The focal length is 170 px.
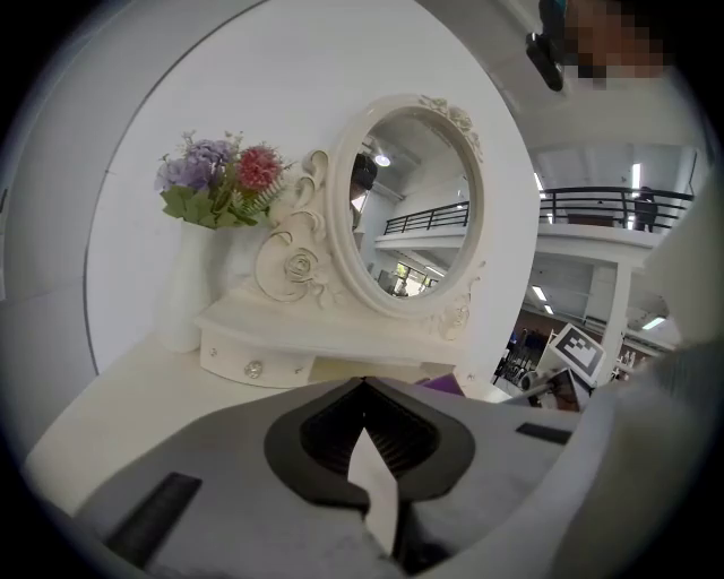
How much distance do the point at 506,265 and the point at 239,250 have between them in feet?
3.202

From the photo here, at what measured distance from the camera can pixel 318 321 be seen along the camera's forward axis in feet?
1.188

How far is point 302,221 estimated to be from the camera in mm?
305

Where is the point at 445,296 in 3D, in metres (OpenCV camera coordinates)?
(0.250, 0.020, 0.487)

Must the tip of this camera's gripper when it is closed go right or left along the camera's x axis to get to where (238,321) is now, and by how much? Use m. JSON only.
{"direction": "left", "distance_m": 0.189}

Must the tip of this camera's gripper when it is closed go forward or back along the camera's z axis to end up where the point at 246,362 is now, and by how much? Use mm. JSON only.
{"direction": "forward", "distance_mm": 90}

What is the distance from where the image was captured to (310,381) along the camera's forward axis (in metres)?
0.281

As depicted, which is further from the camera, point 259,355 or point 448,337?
point 448,337

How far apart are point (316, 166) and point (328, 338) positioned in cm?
32.9

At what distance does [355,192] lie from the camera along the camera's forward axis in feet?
1.151

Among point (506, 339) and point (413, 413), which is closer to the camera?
point (413, 413)

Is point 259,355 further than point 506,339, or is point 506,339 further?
point 506,339

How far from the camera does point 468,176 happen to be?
497 mm

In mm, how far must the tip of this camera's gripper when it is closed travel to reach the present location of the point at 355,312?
286

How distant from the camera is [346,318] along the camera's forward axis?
389 mm

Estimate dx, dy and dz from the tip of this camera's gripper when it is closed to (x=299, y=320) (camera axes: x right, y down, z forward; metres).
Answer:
(-0.137, 0.009, 0.223)

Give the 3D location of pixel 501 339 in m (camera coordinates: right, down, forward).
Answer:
(0.827, 0.296, 0.829)

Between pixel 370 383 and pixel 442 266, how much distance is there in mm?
517

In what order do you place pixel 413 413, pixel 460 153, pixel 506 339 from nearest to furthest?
1. pixel 413 413
2. pixel 460 153
3. pixel 506 339

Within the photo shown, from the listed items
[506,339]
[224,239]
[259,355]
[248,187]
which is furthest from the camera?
[506,339]

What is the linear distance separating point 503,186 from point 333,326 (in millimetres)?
871

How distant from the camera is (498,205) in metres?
0.531

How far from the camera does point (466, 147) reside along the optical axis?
427mm

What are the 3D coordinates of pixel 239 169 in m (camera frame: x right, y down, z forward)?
(-0.149, -0.147, 0.153)

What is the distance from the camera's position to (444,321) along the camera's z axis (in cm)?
52.2

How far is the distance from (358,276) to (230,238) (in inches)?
10.99

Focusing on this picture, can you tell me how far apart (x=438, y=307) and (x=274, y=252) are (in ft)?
1.476
